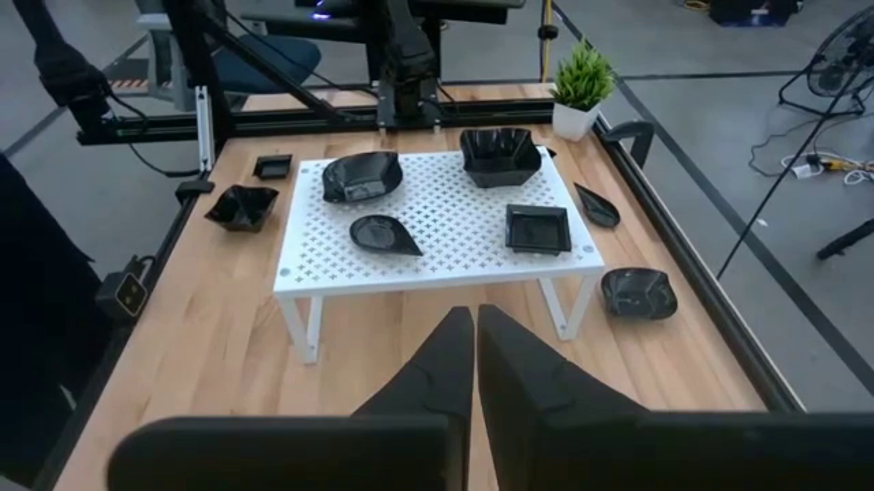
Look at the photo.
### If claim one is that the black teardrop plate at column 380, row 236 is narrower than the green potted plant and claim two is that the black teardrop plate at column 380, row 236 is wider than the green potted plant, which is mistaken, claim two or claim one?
Claim two.

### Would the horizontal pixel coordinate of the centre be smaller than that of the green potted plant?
Yes.

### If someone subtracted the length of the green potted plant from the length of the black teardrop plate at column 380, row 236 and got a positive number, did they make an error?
Yes.

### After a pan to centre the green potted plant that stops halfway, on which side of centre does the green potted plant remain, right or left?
Right.

